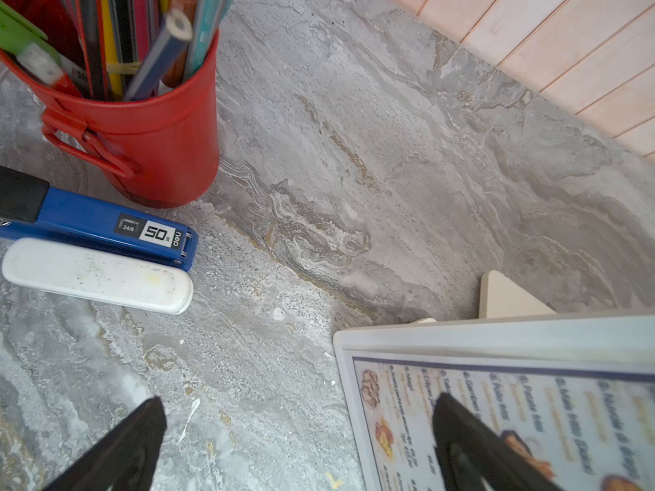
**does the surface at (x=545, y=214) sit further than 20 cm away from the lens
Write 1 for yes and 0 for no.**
1

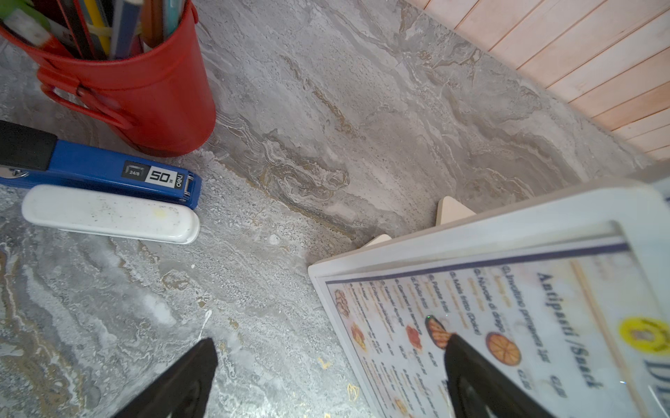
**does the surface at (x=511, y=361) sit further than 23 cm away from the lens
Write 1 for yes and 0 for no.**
0

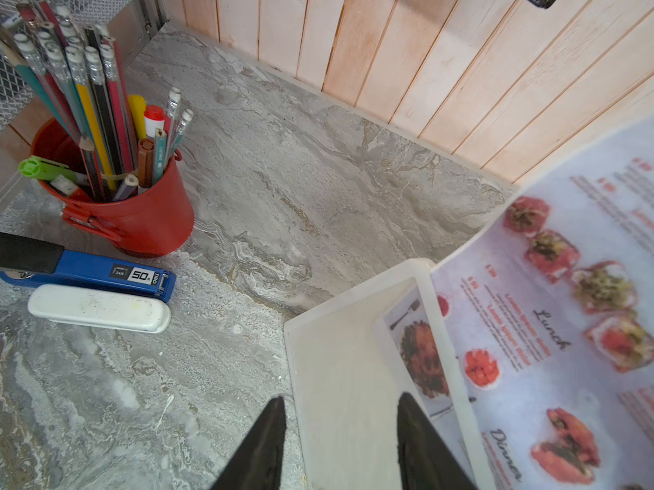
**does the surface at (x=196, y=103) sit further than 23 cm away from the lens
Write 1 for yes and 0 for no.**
1

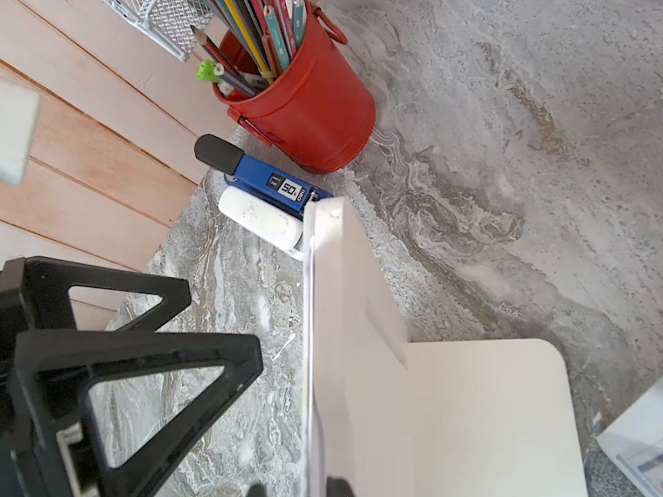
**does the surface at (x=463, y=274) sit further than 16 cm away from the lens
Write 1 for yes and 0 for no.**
1

